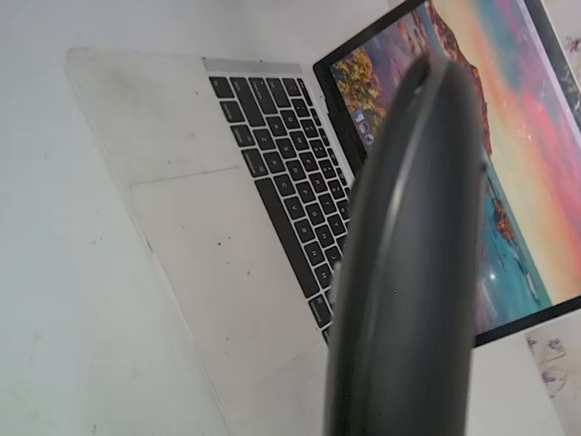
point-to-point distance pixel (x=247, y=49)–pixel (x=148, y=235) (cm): 19.4
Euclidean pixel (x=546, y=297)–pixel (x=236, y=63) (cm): 32.7
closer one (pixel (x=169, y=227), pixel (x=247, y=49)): pixel (x=169, y=227)
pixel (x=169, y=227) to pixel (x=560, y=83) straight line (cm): 31.9
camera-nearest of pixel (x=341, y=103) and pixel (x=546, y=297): pixel (x=546, y=297)
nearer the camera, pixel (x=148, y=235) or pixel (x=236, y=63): pixel (x=148, y=235)
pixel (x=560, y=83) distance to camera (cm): 32.0
